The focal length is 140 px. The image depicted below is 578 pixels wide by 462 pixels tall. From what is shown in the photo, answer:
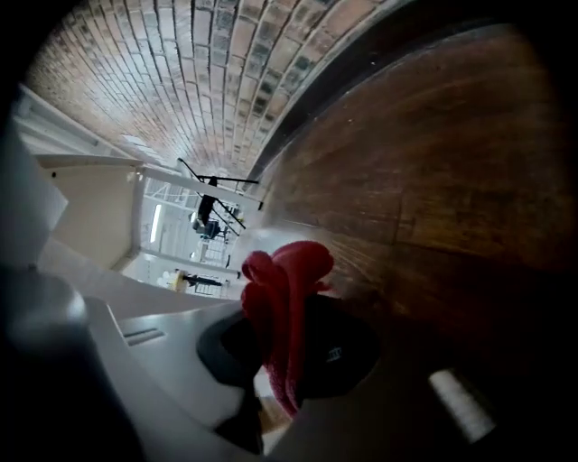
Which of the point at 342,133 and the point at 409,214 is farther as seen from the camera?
the point at 342,133

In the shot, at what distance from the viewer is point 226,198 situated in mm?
676

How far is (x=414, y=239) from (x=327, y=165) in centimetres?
22.9

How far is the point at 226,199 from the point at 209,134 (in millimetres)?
474

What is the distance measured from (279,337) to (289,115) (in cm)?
60.9

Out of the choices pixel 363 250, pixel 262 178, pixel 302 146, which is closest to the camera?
pixel 363 250

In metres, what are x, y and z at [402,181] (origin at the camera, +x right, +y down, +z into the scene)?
(0.130, -0.054, 0.130)

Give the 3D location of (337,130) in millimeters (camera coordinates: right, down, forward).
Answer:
(105, -228, 272)

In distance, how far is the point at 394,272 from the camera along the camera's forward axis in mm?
120

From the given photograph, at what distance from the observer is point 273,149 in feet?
2.360

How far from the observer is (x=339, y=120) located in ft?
0.898

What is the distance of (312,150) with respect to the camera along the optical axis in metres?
0.365

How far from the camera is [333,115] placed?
11.87 inches

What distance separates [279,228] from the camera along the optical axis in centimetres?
42.5

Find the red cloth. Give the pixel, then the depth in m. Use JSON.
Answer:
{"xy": [288, 272], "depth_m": 0.088}

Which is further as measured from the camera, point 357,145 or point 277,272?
point 357,145

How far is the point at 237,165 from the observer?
3.805ft

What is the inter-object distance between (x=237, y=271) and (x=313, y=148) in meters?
0.907
